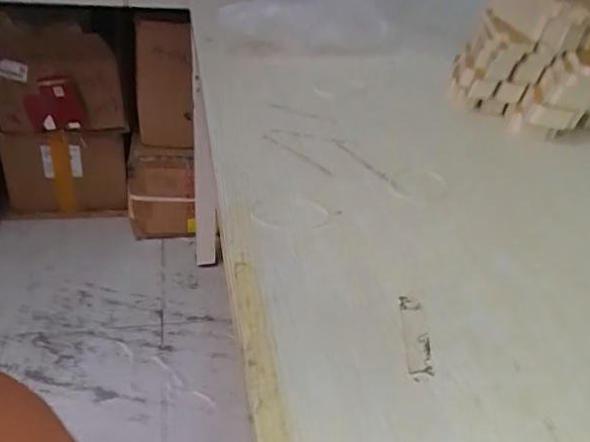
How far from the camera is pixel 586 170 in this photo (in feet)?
1.944

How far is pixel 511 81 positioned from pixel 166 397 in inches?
35.46

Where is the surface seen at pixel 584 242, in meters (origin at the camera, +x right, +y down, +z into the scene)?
(0.232, 0.017, 0.459)

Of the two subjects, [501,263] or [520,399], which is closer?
[520,399]

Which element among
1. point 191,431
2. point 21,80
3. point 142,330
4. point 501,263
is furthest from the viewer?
point 21,80

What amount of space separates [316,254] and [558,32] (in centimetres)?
37.2

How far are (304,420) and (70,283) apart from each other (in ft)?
3.992

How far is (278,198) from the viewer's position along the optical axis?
0.483 metres

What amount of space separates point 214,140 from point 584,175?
1.225 ft

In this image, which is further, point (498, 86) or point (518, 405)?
point (498, 86)

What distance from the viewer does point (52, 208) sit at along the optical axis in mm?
1755

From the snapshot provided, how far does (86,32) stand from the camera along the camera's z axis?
1368 mm

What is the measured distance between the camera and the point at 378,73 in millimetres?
725

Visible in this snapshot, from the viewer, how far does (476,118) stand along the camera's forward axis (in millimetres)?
689

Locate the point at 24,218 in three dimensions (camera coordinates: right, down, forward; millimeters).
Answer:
(-808, -7, 1681)

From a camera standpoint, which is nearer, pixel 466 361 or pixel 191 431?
pixel 466 361

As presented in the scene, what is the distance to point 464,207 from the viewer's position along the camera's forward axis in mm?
509

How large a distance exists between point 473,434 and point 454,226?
202 millimetres

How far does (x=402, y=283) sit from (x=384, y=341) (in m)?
0.060

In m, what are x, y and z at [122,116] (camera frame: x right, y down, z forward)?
(-0.490, -0.297, 1.604)

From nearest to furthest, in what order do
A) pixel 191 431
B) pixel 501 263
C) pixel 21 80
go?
pixel 501 263 < pixel 191 431 < pixel 21 80

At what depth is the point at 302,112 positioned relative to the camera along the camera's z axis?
63.5 cm

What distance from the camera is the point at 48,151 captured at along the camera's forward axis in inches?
60.88
